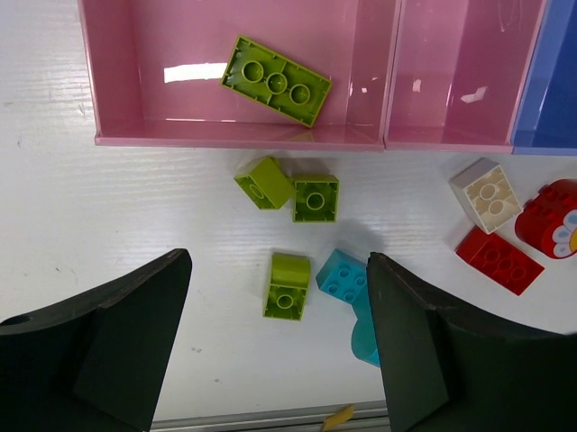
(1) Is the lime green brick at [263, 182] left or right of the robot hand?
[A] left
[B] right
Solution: [A] left
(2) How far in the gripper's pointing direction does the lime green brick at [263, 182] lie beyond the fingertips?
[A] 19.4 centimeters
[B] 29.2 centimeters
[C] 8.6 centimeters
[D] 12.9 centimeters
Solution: [C] 8.6 centimeters
